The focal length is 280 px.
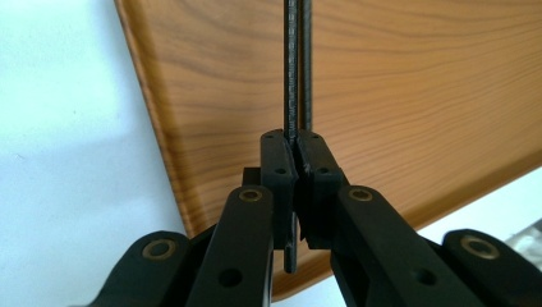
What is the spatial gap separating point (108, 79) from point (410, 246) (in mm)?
117

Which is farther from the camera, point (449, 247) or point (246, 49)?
point (246, 49)

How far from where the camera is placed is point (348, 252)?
0.233ft

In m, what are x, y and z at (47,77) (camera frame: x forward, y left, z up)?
(0.101, 0.082, 0.028)

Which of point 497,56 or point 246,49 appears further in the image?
point 497,56

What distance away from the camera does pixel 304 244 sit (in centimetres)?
14.0

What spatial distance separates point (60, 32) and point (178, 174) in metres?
0.068

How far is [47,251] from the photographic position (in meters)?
0.101

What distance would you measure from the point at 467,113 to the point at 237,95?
0.154 meters

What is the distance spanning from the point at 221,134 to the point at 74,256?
0.073 metres

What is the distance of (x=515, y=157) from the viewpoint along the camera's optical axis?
0.656 feet

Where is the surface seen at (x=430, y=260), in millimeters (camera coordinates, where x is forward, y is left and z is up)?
(52, -30, -20)

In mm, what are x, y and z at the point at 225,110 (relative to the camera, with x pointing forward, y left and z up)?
(123, 20, 19)

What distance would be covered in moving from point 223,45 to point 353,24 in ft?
0.235

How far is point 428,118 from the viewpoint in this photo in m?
0.168

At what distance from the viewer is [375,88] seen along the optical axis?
15.2 cm

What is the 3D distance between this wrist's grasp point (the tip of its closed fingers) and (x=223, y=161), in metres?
0.033

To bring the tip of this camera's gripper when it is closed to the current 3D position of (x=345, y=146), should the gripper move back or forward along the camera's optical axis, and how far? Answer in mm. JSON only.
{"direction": "forward", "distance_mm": 35}

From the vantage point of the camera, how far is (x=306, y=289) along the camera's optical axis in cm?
14.6

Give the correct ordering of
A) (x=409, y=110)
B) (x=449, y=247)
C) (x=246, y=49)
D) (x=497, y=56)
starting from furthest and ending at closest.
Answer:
(x=497, y=56), (x=409, y=110), (x=246, y=49), (x=449, y=247)

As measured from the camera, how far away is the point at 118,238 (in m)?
0.111

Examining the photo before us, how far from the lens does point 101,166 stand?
10.8 centimetres

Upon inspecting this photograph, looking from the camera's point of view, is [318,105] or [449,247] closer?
[449,247]

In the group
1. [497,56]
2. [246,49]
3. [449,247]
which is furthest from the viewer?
[497,56]

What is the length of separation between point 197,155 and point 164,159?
15mm

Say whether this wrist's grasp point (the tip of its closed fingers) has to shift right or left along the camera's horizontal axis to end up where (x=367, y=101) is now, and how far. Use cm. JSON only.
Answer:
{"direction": "right", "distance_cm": 4.3}

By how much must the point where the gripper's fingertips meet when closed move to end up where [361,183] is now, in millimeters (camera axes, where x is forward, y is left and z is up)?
(39, -39, -14)
